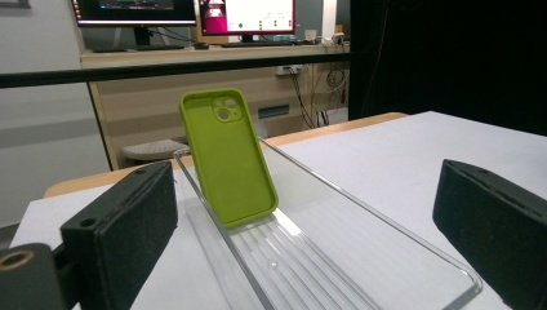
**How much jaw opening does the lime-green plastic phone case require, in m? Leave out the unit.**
0.07

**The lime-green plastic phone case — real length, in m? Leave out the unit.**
0.15

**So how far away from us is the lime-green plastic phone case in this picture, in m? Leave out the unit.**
0.31

